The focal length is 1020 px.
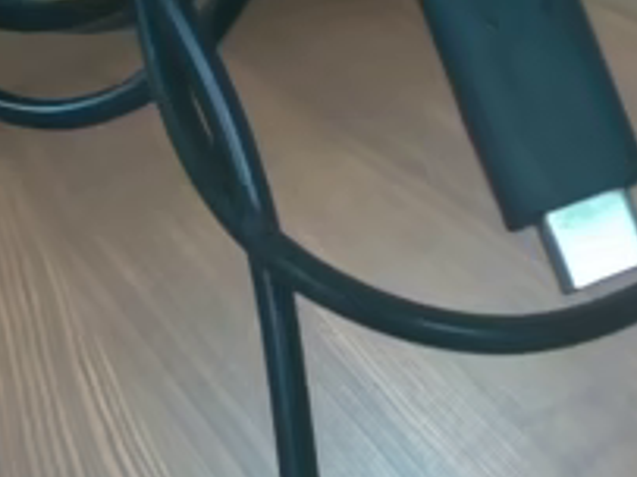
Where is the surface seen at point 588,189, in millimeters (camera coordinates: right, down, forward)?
(22, -4, 84)

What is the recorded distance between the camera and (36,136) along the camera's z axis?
878mm

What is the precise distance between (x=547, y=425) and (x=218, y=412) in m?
0.182

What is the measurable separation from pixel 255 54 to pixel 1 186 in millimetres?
257

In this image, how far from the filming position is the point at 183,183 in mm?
777

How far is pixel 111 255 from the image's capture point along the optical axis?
0.715m

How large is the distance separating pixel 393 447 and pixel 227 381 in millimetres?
115

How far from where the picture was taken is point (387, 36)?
3.000ft

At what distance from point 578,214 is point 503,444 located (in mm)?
453

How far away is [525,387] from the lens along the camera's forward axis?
0.548 m

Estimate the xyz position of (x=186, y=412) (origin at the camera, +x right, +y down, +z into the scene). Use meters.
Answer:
(-0.075, 0.100, 0.575)

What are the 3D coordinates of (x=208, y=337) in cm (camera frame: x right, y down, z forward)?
(-6.8, 6.2, 62.7)

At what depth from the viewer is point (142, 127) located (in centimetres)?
86.1

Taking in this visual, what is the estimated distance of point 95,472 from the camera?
1.804 ft

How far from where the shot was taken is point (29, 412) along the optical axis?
0.597m

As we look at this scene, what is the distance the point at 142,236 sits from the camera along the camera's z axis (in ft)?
2.395

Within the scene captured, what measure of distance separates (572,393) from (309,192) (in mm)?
271
